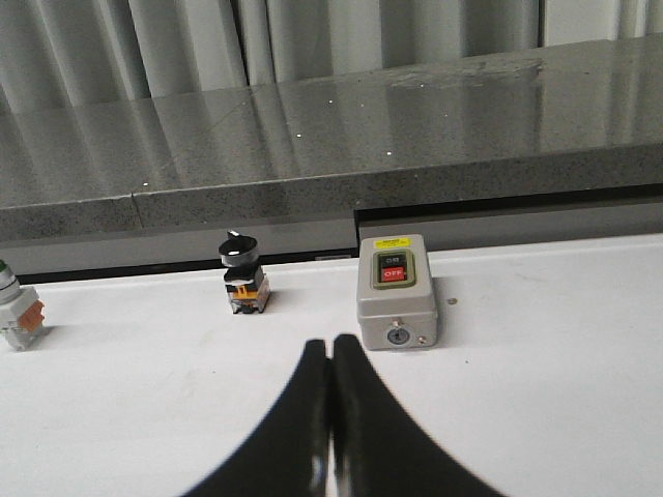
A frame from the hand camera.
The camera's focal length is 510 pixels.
- Given 18 cm, is the surface at <367, 240> nearer the camera than that?
- no
- Camera distance of the surface at <599, 201>? Give it in cm.
- ~49.1 cm
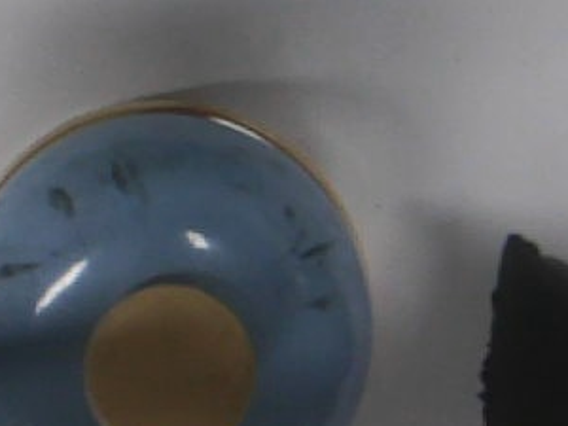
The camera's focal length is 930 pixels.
- Given 7 cm, is the surface at <188, 283> nearer the camera than that?
- no
- Camera distance of the surface at <546, 19>? Give it in cm.
- ~16.2 cm
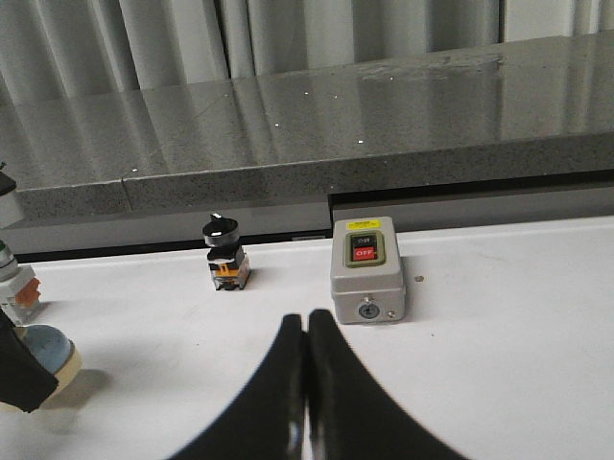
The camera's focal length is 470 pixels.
- Given 40 cm, is the surface at <247, 195> nearer the camera than that?
- no
- Camera distance of the surface at <212, 223>? Give it in cm.
- ~44.7 cm
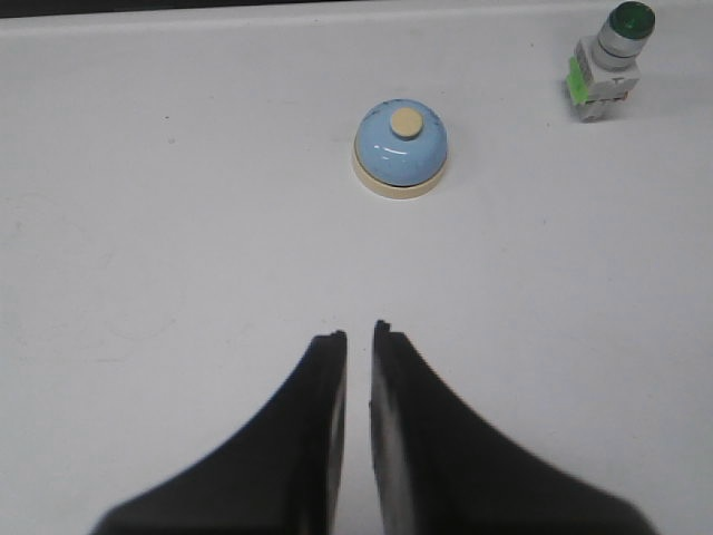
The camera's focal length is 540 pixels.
- Given 20 cm, is the surface at <486, 184> nearer the camera than that?
- no
- Camera distance of the surface at <487, 398>? Give it in cm.
- ~31.3 cm
